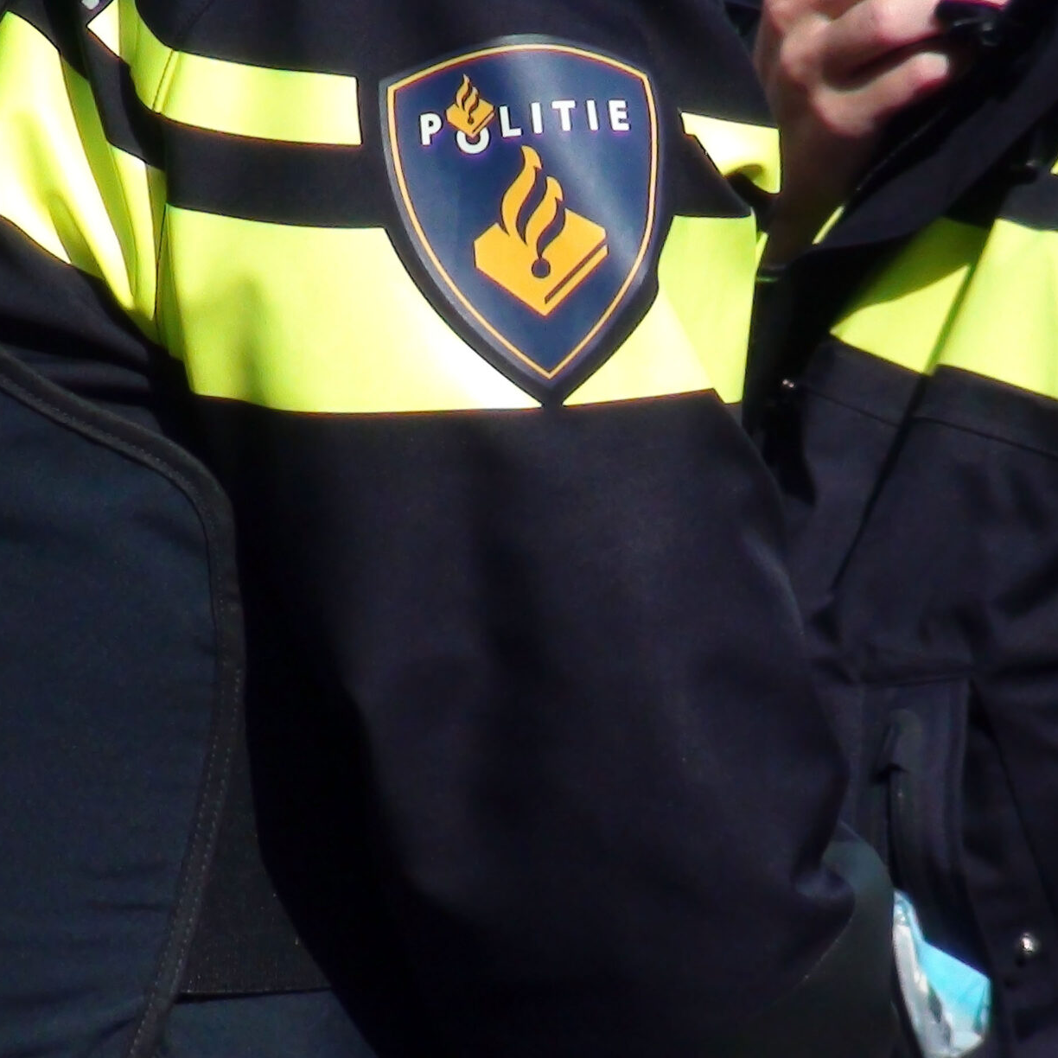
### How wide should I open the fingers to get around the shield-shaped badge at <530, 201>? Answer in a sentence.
The breadth of the shield-shaped badge at <530, 201> is about 2.6 inches.

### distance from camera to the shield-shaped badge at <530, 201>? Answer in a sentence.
The z-distance from the camera to the shield-shaped badge at <530, 201> is 34.7 inches.

